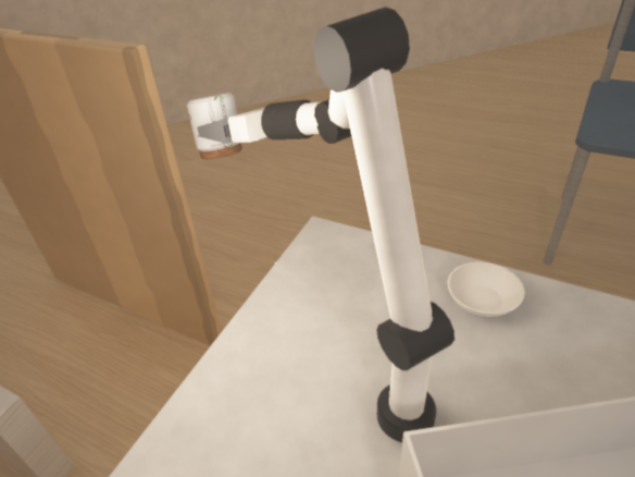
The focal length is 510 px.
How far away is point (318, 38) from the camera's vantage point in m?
0.461

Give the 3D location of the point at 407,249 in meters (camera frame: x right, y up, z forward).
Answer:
(0.088, -0.011, 0.526)

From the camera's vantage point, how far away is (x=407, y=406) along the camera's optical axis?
65.0 centimetres

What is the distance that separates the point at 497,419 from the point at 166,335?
1240 mm

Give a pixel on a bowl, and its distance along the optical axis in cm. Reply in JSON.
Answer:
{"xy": [485, 289], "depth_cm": 87.7}

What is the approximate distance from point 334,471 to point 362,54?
0.499m

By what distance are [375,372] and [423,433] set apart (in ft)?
0.658

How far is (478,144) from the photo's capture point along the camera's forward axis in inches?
92.83

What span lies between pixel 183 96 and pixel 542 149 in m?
1.721

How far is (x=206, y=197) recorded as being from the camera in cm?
217.2

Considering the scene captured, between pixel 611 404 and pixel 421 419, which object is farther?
pixel 421 419

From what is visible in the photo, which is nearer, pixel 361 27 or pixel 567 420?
pixel 361 27

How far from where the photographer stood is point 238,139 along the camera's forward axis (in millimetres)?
789

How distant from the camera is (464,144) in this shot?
2365 mm

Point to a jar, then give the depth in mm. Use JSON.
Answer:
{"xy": [207, 114], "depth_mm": 858}

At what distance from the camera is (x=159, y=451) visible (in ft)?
2.228

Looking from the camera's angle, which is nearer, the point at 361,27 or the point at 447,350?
the point at 361,27

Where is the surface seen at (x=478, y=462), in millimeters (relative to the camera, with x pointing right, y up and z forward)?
(191, -267, 634)

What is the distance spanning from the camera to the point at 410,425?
0.664 meters
